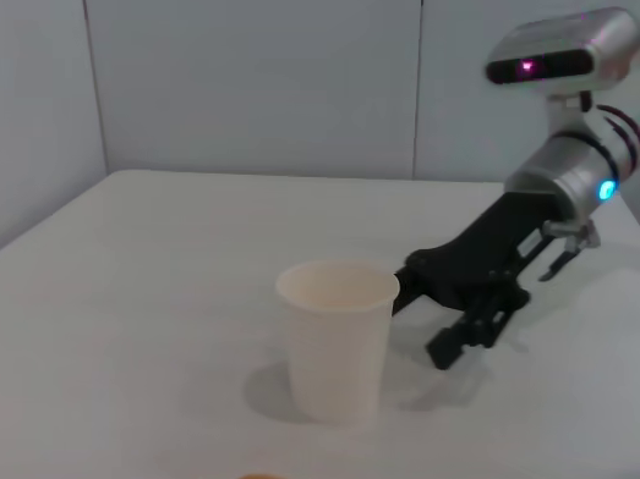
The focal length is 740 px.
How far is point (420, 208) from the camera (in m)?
0.800
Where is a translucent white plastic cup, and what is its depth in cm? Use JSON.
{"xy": [350, 321], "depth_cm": 40.6}
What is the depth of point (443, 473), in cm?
40.4
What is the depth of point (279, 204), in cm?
82.4
